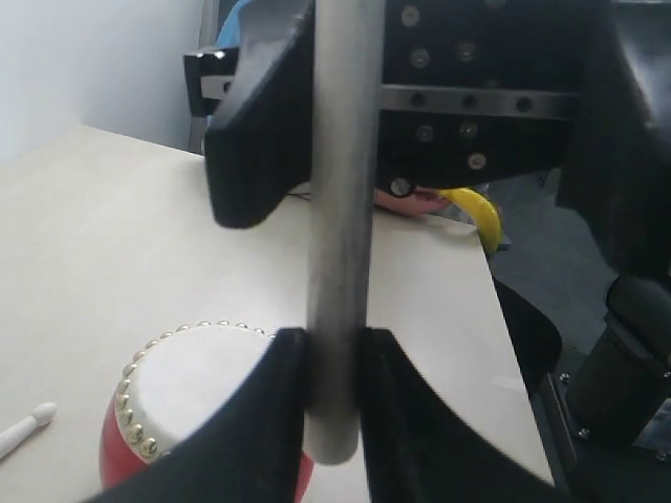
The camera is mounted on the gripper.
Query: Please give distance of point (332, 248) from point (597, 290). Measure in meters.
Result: ~2.789 m
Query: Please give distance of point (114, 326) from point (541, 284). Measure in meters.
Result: ~2.358 m
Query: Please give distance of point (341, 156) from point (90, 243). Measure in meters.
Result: ~0.561 m
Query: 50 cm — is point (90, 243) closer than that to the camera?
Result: no
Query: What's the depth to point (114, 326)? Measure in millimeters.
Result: ~489 mm
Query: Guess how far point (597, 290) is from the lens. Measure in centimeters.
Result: ~256.3 cm
